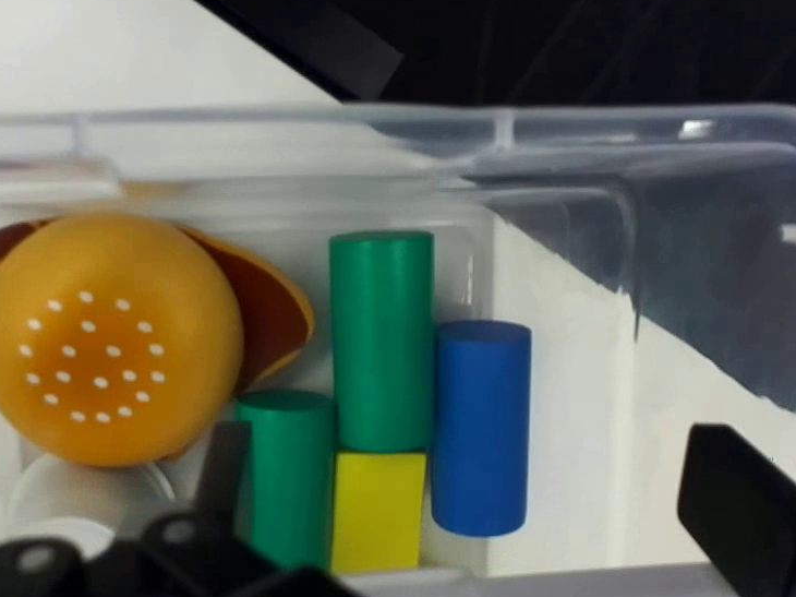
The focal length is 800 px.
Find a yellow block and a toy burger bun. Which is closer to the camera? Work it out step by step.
Yellow block: at (376, 513), depth ≈ 24.1 cm
Toy burger bun: at (112, 338), depth ≈ 19.8 cm
Depths: 19.8 < 24.1
Closer to the camera: toy burger bun
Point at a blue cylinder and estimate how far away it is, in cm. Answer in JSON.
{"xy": [480, 431], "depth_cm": 23.3}
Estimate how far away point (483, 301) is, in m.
0.252
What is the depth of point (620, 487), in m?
0.275
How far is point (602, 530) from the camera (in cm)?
27.8
